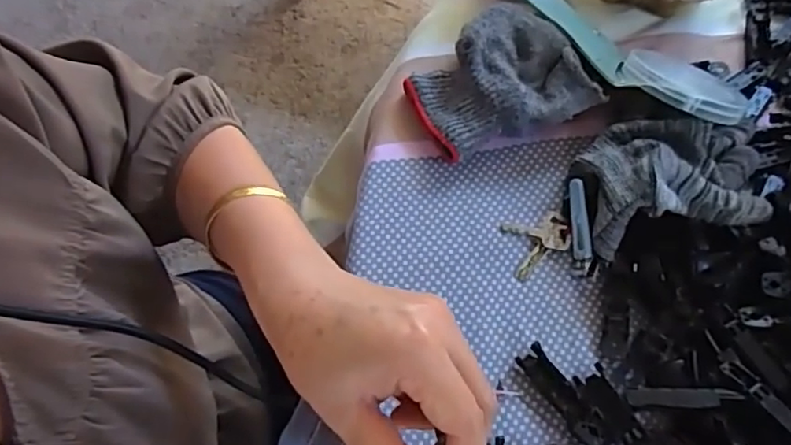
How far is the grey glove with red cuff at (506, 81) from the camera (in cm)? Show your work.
Edge pixels: (432, 135), (568, 40)
Real span: about 11.7 cm
Apparent span = sqrt((568 - 432)^2 + (135 - 40)^2) = 166 px
Focal length: about 600 px
Distance = focal length * real span / apparent span = 600 * 11.7 / 166 = 42.3 cm
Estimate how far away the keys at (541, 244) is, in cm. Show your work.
Edge pixels: (501, 232), (560, 214)
Real span: about 4.1 cm
Apparent span = sqrt((560 - 501)^2 + (232 - 214)^2) = 62 px
Distance = focal length * real span / apparent span = 600 * 4.1 / 62 = 39.7 cm
